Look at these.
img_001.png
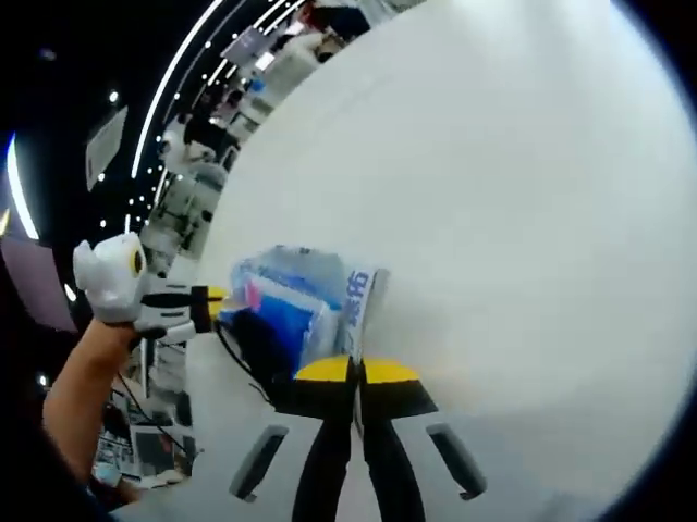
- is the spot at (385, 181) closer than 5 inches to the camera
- nope
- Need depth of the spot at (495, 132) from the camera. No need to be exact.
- roughly 6 inches
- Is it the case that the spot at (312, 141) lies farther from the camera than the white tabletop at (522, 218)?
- yep
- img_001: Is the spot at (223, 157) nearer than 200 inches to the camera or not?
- yep
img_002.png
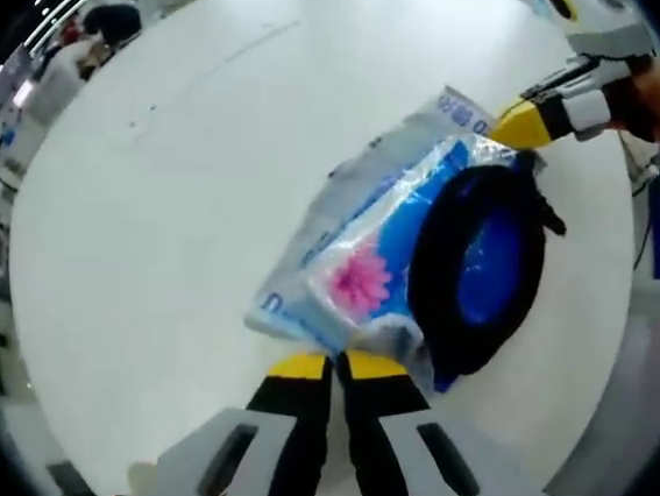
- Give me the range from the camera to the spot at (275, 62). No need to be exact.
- roughly 8 inches
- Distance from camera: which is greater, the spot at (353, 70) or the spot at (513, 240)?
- the spot at (353, 70)
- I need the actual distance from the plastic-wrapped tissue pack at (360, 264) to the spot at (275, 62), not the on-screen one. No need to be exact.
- roughly 9 inches
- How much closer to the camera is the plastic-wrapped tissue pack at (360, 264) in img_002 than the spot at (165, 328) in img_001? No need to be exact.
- 2 inches
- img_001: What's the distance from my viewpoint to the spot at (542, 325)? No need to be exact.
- roughly 3 inches
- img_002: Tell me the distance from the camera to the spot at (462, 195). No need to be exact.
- roughly 4 inches
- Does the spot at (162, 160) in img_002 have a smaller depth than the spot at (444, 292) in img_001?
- nope
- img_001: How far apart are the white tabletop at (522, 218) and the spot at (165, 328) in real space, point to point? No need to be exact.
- roughly 12 inches
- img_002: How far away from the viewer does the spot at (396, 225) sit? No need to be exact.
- roughly 5 inches
